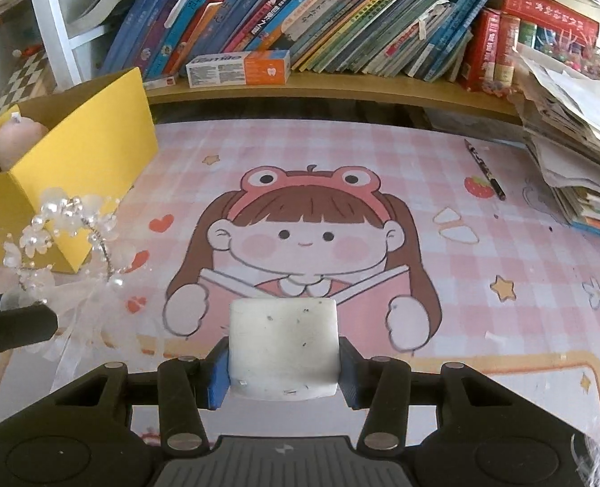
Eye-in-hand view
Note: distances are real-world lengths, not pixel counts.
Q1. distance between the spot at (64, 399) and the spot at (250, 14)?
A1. Approx. 0.512 m.

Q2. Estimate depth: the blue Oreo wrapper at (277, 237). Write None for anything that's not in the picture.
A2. None

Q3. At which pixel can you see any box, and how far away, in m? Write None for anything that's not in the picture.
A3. (82, 154), 0.252 m

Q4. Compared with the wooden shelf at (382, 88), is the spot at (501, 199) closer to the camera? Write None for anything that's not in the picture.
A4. Yep.

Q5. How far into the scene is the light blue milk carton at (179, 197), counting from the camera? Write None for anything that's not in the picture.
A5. None

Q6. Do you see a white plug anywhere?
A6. Nope.

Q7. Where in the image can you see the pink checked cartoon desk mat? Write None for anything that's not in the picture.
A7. (517, 244)

